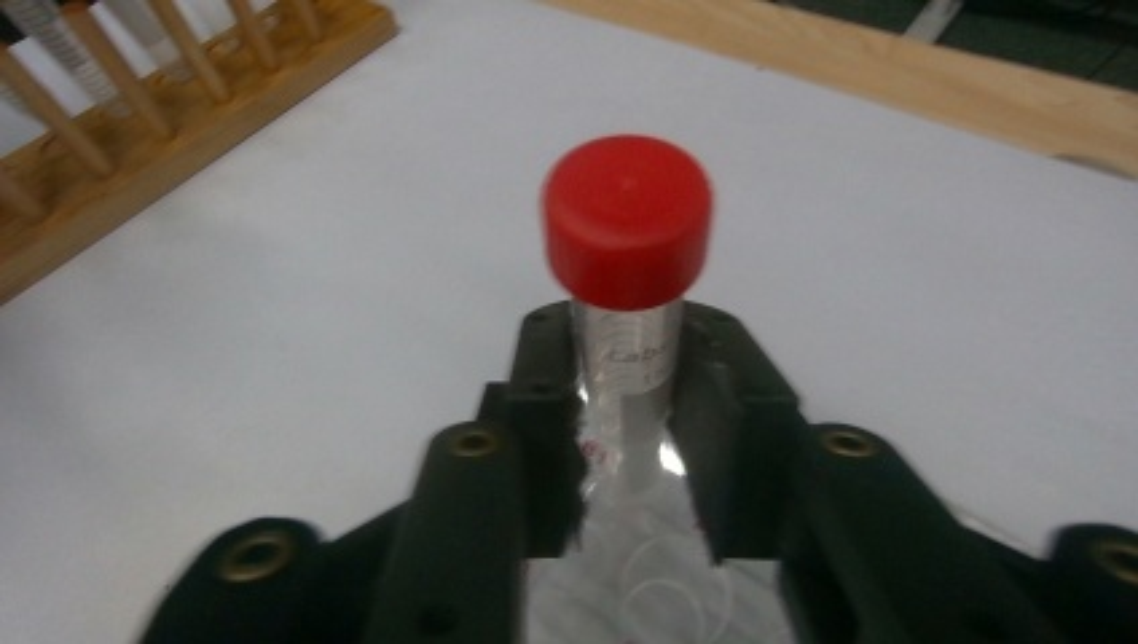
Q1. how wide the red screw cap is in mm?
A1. approximately 15 mm

